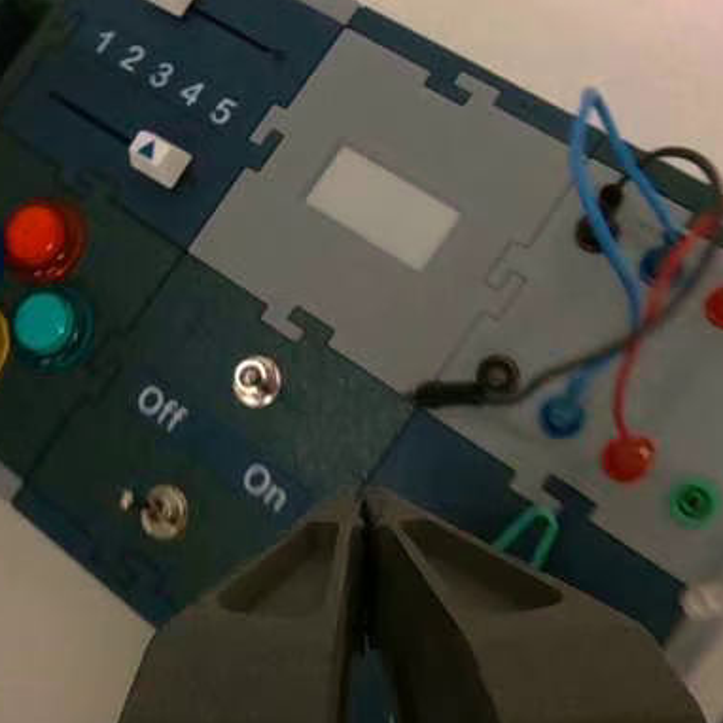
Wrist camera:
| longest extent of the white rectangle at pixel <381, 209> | 1.9in |
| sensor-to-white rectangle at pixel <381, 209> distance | 10.7in |
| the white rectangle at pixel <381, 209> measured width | 0.9in |
